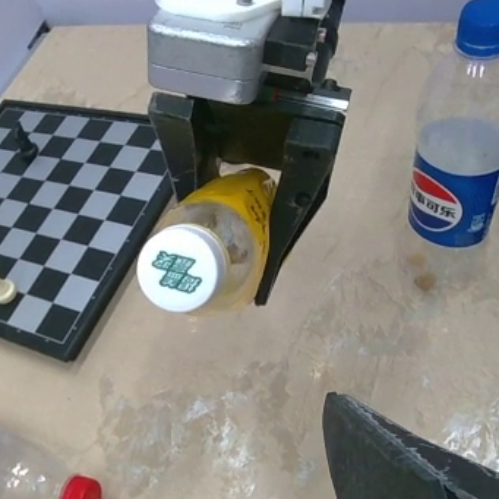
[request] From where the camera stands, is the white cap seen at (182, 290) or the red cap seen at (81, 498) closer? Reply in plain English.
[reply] The white cap is nearer the lens.
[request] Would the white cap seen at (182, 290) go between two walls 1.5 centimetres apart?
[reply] no
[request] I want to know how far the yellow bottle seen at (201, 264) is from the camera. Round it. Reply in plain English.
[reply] The depth is 20 centimetres.
